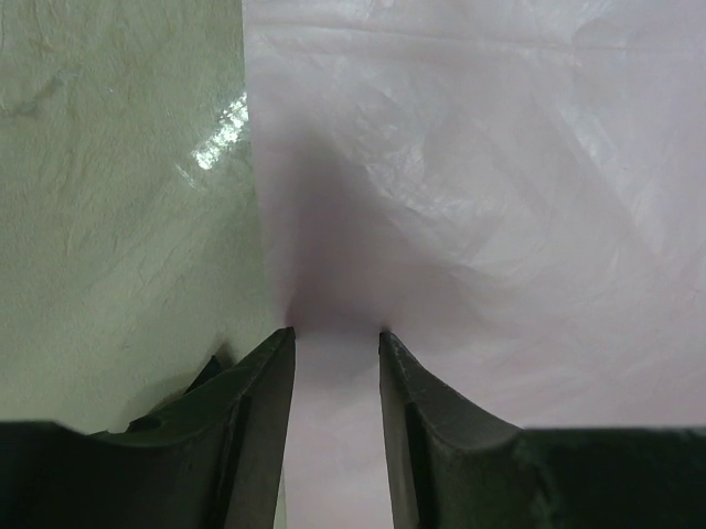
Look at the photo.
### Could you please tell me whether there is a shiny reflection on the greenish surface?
Yes, there is.

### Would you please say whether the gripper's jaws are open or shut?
They are open.

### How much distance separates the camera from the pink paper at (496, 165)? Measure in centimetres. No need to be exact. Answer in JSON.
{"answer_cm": 14}

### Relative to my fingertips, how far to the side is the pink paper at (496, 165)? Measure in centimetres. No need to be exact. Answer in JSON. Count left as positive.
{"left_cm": -5}

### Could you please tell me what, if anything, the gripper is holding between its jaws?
The gripper isn't holding anything between its jaws.

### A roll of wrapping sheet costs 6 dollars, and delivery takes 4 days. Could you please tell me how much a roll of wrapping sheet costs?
6 dollars

